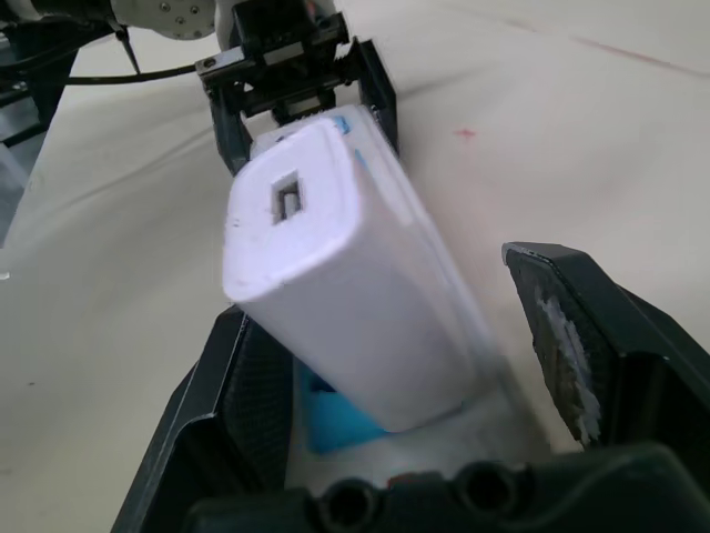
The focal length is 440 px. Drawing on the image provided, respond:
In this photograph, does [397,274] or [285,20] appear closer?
[397,274]

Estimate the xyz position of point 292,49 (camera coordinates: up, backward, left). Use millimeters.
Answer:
(102, -205, 27)

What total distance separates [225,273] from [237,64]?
6.42 inches

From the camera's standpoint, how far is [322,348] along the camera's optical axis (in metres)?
0.067

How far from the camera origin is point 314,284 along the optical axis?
0.211 ft

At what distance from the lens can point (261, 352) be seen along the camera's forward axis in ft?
0.253

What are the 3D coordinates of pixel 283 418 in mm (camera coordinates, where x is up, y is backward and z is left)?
(-28, -80, 12)

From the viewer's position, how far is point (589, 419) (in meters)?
0.068

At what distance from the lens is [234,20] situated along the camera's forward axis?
0.205m

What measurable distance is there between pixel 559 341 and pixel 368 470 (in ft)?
0.152

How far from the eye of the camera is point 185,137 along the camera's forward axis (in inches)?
11.85

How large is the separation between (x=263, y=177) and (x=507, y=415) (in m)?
0.069

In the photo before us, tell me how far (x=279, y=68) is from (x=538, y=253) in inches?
6.94

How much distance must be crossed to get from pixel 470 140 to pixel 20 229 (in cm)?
25.5

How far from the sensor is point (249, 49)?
198 mm

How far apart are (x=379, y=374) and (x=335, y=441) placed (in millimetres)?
23

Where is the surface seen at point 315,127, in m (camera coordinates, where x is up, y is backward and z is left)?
(0.028, -0.088, 0.007)

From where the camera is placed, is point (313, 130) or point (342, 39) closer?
point (313, 130)

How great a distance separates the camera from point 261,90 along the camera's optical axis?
219 mm

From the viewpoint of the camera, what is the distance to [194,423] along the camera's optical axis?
6.1 cm

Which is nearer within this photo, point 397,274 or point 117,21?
point 397,274
